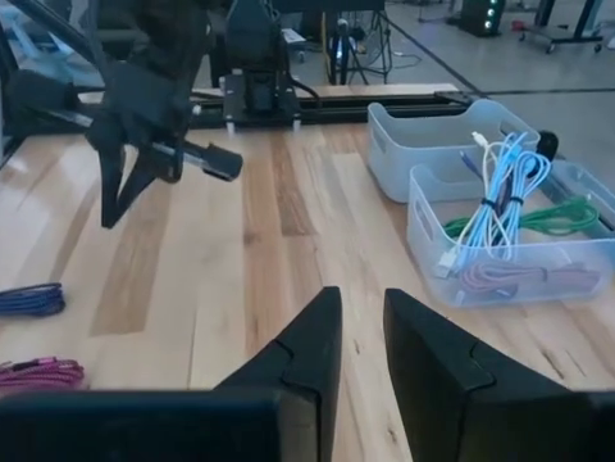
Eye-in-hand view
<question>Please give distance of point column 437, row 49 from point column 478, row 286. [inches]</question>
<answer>167.9in</answer>
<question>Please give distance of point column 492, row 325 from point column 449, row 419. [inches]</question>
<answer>13.6in</answer>
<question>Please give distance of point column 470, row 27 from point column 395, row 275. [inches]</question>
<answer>197.7in</answer>
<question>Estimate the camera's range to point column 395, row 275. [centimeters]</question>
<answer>42.2cm</answer>
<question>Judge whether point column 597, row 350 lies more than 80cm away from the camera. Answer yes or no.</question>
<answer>no</answer>
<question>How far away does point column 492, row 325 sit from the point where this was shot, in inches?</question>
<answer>14.7in</answer>
